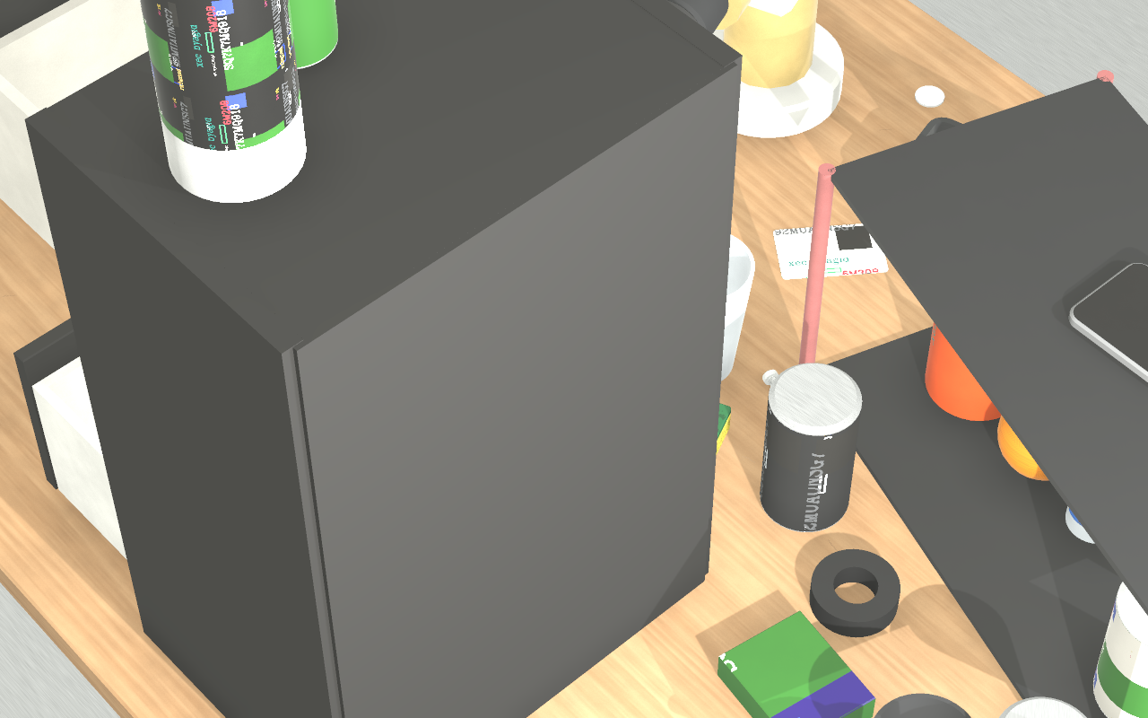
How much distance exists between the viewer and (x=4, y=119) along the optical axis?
59.64 inches

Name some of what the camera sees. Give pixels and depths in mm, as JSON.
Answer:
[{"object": "card", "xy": [842, 251], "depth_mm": 2036}, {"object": "box", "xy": [794, 675], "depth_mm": 1745}]

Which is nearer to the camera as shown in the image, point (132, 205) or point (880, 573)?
point (132, 205)

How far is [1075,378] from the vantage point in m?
1.655

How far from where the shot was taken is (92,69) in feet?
5.192

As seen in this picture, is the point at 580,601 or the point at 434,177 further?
the point at 580,601

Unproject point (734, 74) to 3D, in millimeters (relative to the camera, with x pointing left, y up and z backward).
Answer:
(-92, 163, -1446)

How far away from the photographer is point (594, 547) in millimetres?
1672

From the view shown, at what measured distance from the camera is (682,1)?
1.843 metres

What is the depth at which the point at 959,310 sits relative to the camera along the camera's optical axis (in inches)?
66.67

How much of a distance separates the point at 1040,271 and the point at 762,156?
43.6 cm

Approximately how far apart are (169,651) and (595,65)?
0.580 m

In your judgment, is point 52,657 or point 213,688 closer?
point 213,688

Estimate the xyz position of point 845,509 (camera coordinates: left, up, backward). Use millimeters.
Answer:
(-199, -110, -1856)

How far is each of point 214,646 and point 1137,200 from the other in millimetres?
703

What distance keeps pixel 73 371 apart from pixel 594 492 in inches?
15.95

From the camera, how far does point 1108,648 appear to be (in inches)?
67.11

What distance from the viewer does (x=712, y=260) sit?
5.105ft
